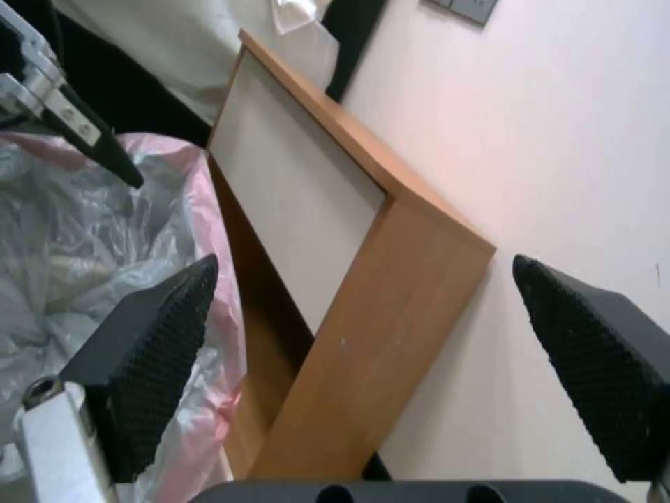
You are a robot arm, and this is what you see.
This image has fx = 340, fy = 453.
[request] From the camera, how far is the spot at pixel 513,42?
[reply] The camera is 592 mm from the spot at pixel 513,42.
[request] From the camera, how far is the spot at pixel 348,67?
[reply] The camera is 804 mm from the spot at pixel 348,67.
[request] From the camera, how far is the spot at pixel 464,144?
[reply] The camera is 639 mm from the spot at pixel 464,144.
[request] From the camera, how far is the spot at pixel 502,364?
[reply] The camera is 572 mm from the spot at pixel 502,364.
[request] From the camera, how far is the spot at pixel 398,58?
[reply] The camera is 746 mm from the spot at pixel 398,58.
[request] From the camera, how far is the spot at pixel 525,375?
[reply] The camera is 549 mm from the spot at pixel 525,375.
